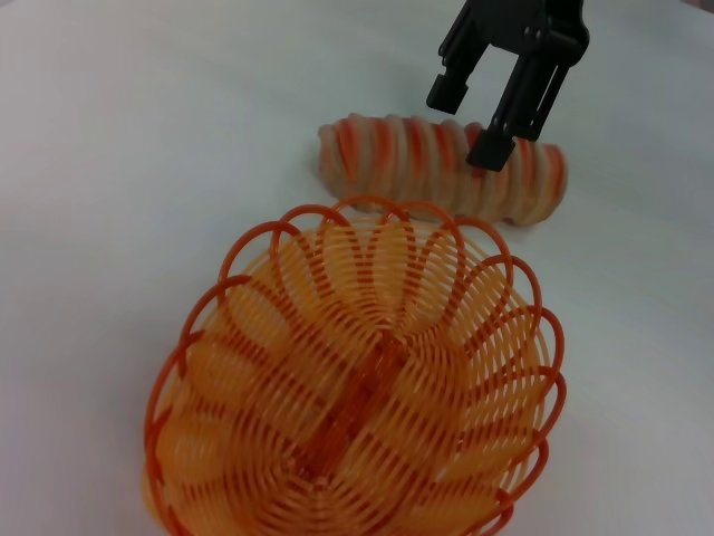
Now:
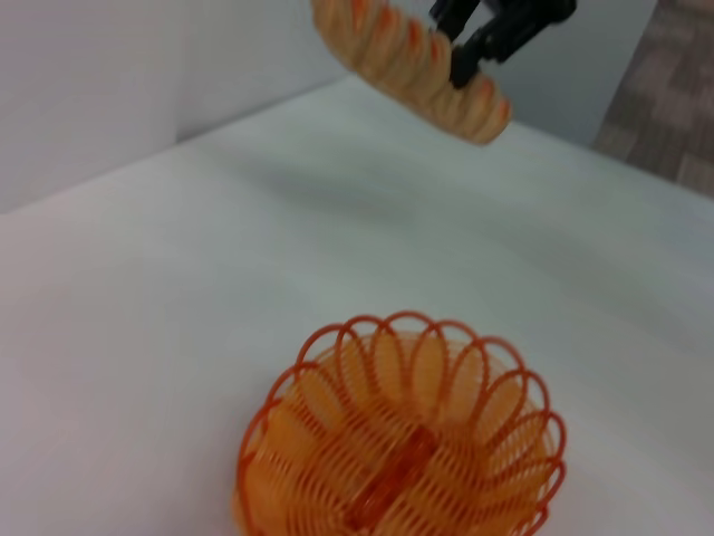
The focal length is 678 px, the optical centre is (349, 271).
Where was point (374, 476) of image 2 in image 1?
[331, 404]
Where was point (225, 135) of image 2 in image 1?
out of view
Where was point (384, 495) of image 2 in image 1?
[344, 428]
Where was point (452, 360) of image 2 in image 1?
[419, 247]
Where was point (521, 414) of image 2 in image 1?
[506, 310]
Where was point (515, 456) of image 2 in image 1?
[500, 361]
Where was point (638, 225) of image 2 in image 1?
[626, 48]
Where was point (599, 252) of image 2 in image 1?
[584, 87]
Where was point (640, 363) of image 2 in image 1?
[635, 220]
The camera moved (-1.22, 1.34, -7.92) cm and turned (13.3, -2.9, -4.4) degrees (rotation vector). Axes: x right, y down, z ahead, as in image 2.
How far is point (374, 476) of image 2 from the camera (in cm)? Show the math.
Match in image 1: (331, 404)
Lens distortion: small
Without the rotation = (331, 404) rotated by (-13.3, 2.9, 4.4) degrees = (348, 578)
Disparity in y = 578 − 476 = 102 px
Pixels from centre = 578 − 271 = 307 px
Depth = (focal length × move down − pixels from centre × move ahead) ÷ disparity = (678 × 1.34 − 307 × (-7.92)) ÷ 102 = (908.52 − (-2431.44)) ÷ 102 = 3339.96 ÷ 102 = 32.7 cm
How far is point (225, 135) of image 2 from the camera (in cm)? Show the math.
Match in image 1: out of view, so can't triangulate
Estimated depth ≈ 62.4 cm
